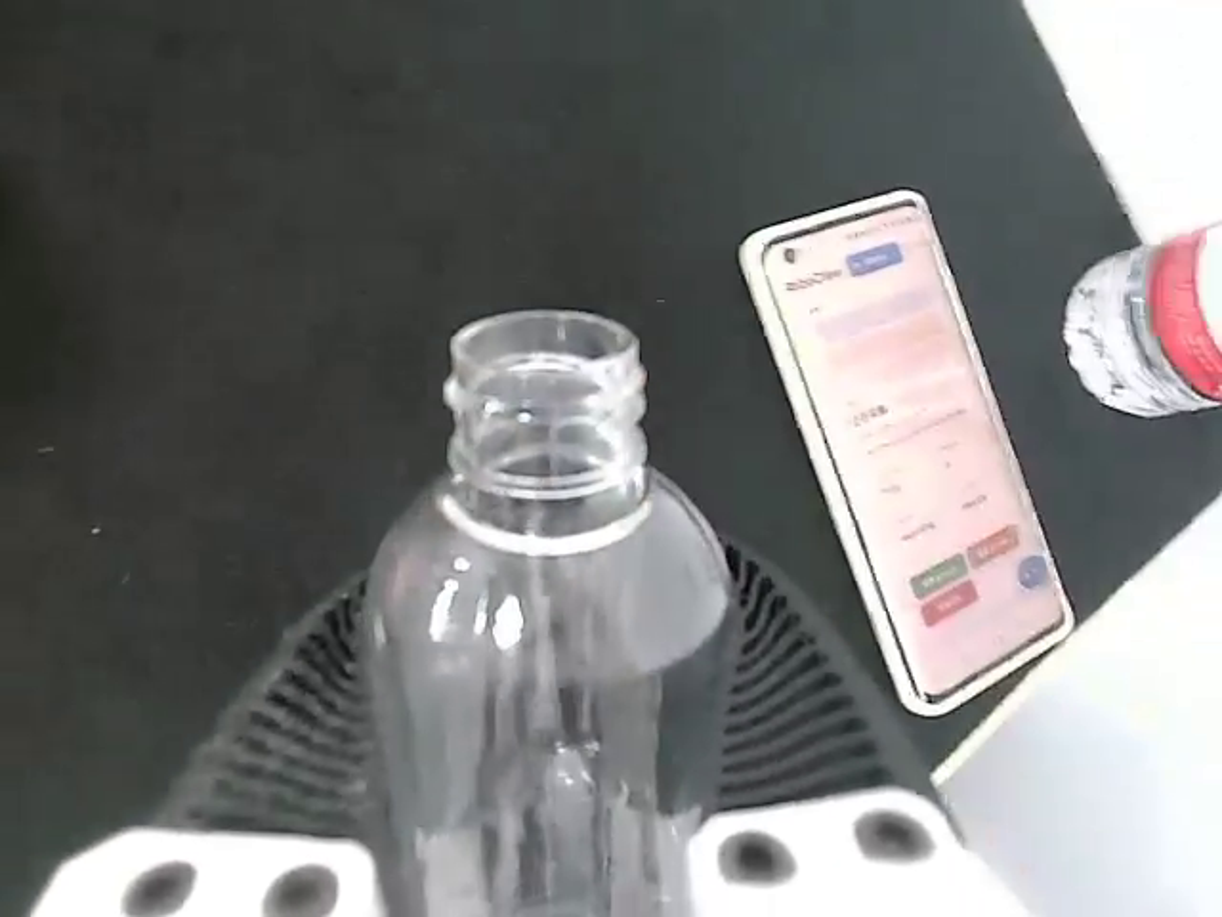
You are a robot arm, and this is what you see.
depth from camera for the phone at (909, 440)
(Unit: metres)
~0.286 metres.
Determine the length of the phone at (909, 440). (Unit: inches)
~6.5 inches.
